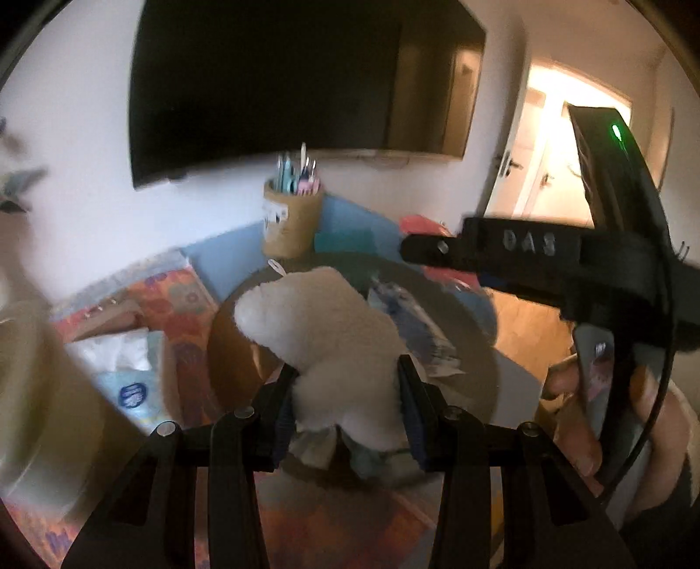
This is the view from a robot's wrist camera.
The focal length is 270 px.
### please estimate depth for the tissue pack at column 126, row 372
In cm, please. Number only.
16.5

### I need to know which is nearer the camera, the spot at column 502, row 436 or the fluffy white plush toy at column 325, row 337.
spot at column 502, row 436

### What's the range from the camera to the spot at column 417, row 508, in cm? Number only.
16.8

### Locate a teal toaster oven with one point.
Not in this picture

### Estimate how far from the lens the round dark basket at column 475, row 345 is. In cm, please. Number only.
25.3

